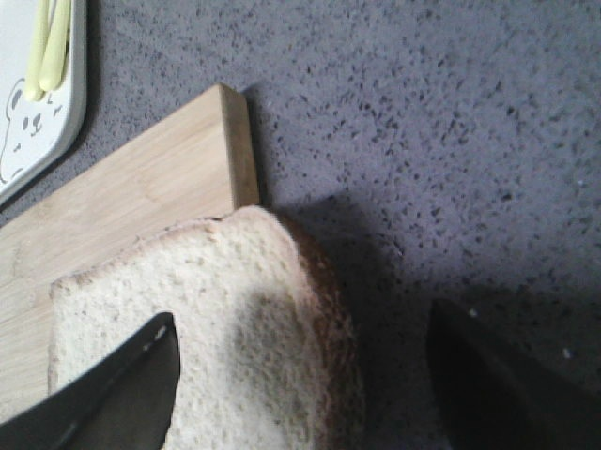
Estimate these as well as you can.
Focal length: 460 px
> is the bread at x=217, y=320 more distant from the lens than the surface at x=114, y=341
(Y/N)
N
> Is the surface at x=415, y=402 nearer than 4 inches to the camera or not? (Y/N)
N
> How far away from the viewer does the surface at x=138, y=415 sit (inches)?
3.4 inches
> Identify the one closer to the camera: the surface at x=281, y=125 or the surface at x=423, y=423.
the surface at x=423, y=423
